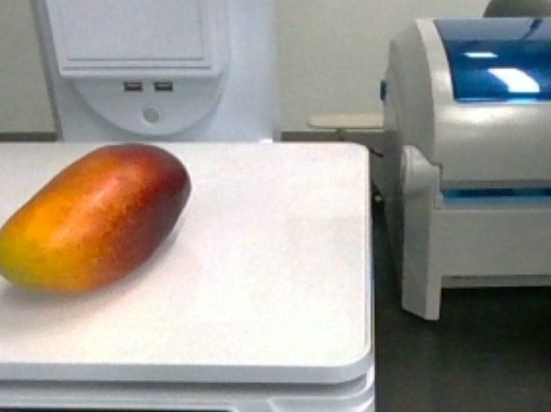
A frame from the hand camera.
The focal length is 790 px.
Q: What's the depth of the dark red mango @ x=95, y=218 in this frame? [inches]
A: It's 15.1 inches away.
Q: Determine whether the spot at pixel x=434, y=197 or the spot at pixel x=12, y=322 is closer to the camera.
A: the spot at pixel x=12, y=322
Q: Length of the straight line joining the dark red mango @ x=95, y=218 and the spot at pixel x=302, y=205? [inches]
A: 6.0 inches or so.
